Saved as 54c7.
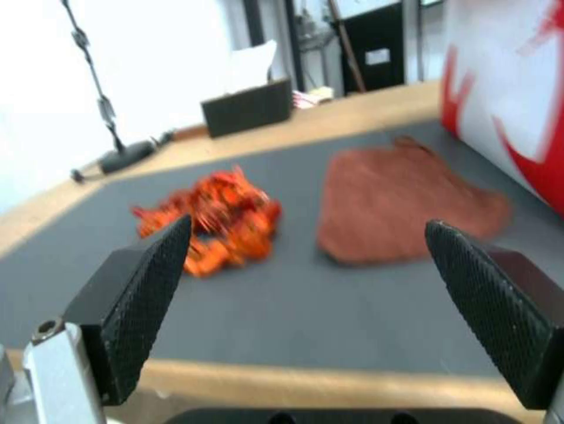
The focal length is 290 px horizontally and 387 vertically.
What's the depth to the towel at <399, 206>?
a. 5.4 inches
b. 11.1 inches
b. 11.1 inches
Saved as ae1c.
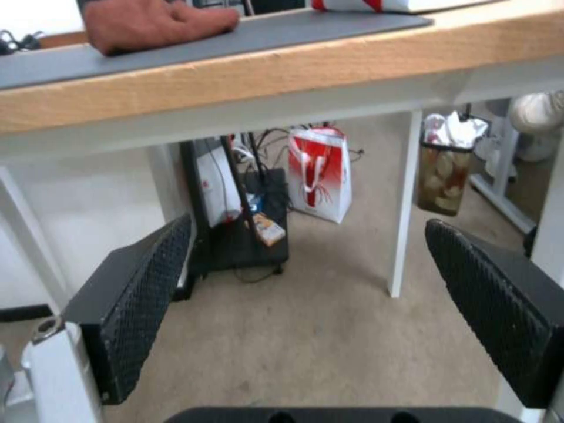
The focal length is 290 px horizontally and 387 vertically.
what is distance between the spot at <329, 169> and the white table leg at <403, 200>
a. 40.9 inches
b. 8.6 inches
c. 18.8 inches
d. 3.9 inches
c. 18.8 inches
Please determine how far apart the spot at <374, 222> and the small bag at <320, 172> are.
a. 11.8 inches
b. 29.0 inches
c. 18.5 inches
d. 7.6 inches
a. 11.8 inches
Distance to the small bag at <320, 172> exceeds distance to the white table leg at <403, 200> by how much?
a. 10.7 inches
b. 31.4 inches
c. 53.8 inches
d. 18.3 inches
d. 18.3 inches
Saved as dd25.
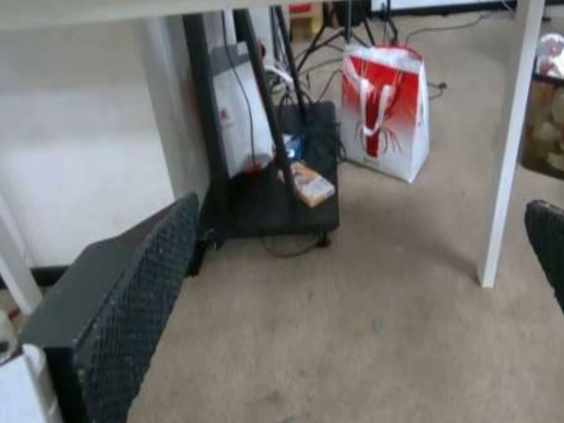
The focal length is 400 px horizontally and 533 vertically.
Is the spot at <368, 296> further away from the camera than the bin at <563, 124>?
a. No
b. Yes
a. No
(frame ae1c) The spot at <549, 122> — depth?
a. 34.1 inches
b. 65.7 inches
a. 34.1 inches
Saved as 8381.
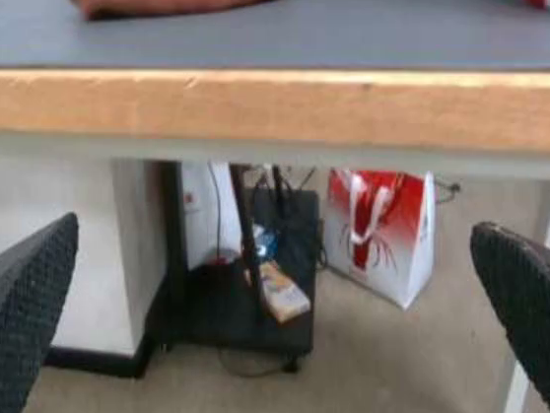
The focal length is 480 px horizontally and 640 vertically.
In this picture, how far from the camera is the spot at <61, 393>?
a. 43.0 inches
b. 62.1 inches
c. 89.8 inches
a. 43.0 inches
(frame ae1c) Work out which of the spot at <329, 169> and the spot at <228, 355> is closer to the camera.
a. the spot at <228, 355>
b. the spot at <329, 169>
a. the spot at <228, 355>
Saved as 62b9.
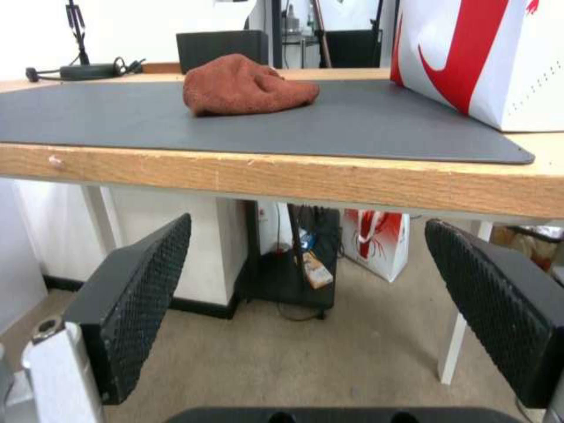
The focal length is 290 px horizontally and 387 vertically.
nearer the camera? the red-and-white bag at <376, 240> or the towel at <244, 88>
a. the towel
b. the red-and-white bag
a. the towel
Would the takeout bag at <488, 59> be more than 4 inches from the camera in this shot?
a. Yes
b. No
a. Yes
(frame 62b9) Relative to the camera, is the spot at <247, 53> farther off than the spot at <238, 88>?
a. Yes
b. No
a. Yes
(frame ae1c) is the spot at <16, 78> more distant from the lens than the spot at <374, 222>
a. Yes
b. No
b. No
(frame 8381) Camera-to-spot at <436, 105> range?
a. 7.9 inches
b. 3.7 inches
a. 7.9 inches
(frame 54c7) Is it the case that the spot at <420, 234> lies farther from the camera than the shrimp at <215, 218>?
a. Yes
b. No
b. No
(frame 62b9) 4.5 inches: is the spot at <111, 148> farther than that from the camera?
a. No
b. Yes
b. Yes
